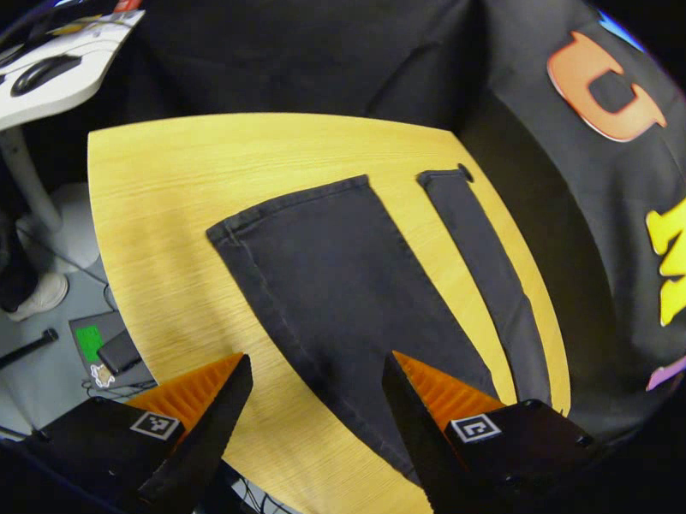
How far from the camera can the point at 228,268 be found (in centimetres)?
18.6

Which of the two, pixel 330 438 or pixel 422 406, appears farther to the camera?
pixel 330 438

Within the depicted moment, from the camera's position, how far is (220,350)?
0.16 m

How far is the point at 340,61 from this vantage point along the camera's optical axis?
0.50 meters

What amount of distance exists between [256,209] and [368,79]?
1.975 ft

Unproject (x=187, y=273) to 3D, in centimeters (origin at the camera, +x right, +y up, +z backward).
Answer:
(-10.7, -1.4, -16.8)

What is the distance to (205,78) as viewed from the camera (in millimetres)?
451

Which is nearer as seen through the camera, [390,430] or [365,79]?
[390,430]

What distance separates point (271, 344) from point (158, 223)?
0.13 m

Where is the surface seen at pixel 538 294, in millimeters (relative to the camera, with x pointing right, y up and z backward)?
(440, -98, -498)

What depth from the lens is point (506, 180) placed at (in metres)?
0.54

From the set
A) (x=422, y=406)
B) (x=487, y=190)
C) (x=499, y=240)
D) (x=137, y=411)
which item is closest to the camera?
(x=137, y=411)

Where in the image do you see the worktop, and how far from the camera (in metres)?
[165,187], 0.179 metres

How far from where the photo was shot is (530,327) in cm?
40.1

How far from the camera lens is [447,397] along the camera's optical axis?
98mm

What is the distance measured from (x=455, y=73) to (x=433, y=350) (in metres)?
0.69

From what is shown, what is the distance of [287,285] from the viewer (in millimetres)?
202

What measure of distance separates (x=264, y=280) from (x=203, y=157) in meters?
0.14
